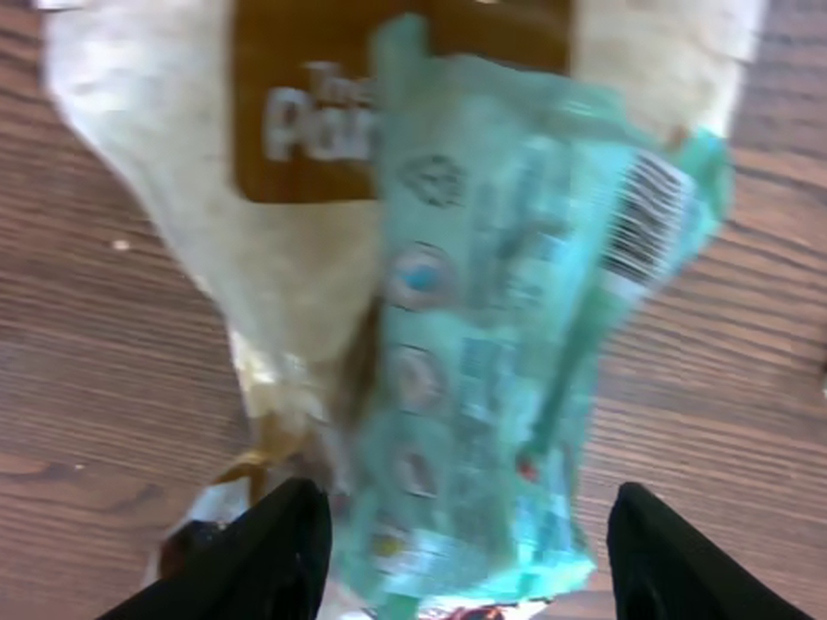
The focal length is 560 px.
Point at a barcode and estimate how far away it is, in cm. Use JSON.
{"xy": [657, 186], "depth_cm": 10.7}
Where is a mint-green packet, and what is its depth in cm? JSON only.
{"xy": [547, 217], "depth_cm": 10.3}
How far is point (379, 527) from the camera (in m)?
0.12
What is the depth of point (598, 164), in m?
0.10
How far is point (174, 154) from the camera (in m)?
0.12
